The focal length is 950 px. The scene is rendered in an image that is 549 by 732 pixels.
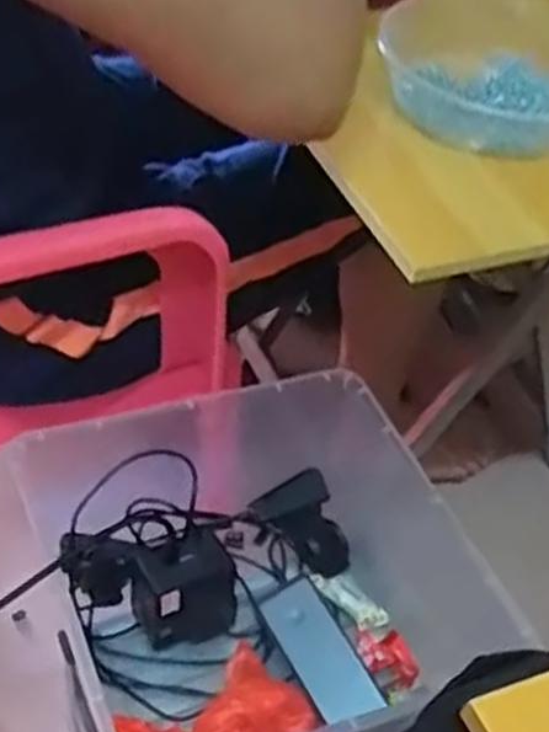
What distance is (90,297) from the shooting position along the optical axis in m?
0.726

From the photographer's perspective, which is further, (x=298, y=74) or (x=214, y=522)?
(x=214, y=522)

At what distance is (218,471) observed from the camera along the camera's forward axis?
0.824 metres

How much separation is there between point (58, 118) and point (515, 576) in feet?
2.804

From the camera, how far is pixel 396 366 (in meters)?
1.066

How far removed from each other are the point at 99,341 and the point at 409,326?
0.381 m

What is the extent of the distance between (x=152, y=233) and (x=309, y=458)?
26.8cm

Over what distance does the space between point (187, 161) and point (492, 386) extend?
679 millimetres

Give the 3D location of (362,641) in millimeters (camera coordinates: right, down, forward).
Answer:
(72, 226, 768)

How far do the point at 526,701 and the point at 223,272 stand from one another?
42.3 cm

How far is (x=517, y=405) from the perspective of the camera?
54.95 inches

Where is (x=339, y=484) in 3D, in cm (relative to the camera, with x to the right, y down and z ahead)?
(5.9, 10.9, 87.1)

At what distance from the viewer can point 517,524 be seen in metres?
1.260

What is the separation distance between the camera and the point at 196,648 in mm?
763

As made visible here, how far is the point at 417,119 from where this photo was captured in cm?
74.9

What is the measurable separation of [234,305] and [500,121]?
0.854 ft

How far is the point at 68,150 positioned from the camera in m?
0.750

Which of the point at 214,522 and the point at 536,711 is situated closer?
the point at 536,711

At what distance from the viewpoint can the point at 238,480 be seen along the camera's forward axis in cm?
84.0

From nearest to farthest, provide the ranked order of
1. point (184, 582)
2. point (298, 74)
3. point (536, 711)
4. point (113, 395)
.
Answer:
point (536, 711) → point (298, 74) → point (184, 582) → point (113, 395)

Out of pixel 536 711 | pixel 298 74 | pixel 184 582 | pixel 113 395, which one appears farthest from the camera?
pixel 113 395

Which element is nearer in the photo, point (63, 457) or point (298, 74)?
point (298, 74)

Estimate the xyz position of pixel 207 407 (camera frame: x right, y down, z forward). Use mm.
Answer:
(-55, 35, 780)
